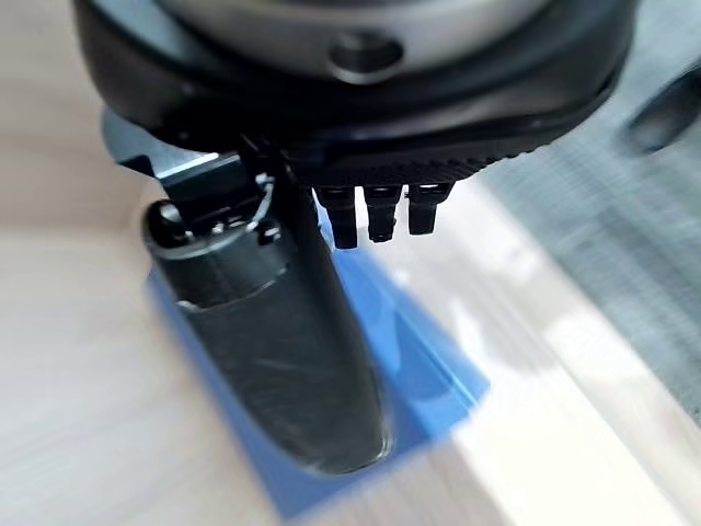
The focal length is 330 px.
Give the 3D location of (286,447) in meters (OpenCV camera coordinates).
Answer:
(-0.018, 0.051, 0.096)

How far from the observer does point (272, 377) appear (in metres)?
0.081

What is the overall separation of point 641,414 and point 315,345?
22.6 centimetres

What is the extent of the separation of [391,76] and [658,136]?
2.306 feet

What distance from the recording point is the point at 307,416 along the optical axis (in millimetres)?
90

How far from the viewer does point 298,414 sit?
8.9 cm

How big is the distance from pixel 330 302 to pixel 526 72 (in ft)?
0.185

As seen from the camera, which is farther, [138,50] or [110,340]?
[110,340]

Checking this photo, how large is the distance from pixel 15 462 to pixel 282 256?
12.86 inches

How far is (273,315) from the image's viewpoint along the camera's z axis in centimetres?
7.1

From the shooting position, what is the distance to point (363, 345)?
0.094 m

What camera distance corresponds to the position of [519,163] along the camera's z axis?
23.97 inches

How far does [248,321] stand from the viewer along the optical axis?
2.79 inches

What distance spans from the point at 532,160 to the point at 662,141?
0.182 metres

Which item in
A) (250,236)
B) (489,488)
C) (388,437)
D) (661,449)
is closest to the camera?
(250,236)

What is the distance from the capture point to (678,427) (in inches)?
7.39

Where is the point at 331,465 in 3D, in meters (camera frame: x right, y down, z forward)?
(-0.006, 0.060, 0.104)

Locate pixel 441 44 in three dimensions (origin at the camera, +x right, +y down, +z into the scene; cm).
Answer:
(1.2, -2.9, 4.2)

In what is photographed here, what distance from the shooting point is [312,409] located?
0.089 meters

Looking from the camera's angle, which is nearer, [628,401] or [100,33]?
[100,33]

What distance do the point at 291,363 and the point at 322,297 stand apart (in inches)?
0.70

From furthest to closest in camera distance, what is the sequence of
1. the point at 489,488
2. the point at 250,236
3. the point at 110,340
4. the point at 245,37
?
1. the point at 110,340
2. the point at 489,488
3. the point at 250,236
4. the point at 245,37

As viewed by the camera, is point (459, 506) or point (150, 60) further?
point (459, 506)
